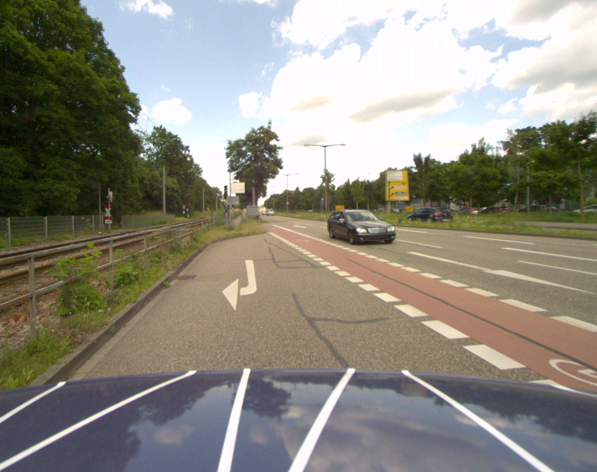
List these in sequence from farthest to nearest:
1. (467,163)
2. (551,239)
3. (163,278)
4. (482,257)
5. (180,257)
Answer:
(467,163) > (551,239) > (482,257) > (180,257) > (163,278)

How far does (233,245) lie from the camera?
14804mm

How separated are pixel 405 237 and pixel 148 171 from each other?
5056 centimetres

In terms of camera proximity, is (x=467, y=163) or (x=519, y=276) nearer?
(x=519, y=276)

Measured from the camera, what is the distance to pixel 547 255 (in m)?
10.7

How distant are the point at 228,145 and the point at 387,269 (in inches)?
1396

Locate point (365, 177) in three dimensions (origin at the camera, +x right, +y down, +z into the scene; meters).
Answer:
(13.08, -12.24, 66.07)

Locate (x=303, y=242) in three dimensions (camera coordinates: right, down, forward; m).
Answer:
(0.13, 0.27, 15.64)

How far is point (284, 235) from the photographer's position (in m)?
19.3

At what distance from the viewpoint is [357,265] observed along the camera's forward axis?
9.31 metres

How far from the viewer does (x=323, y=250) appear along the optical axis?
12.4 meters

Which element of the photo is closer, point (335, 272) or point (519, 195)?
point (335, 272)

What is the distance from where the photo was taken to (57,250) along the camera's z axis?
12.0 meters

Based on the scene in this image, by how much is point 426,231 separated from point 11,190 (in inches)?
998

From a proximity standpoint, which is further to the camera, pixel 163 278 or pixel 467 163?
pixel 467 163

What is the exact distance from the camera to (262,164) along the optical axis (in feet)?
122

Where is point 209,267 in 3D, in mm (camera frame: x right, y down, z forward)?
(-2786, 961, 9216)

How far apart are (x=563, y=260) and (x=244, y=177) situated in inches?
1362

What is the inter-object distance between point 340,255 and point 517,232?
986 centimetres

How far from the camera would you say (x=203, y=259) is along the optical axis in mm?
10574

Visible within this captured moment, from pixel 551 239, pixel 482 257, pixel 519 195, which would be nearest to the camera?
pixel 482 257

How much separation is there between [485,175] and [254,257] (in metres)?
33.0

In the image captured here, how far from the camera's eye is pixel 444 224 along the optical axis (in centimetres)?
2133
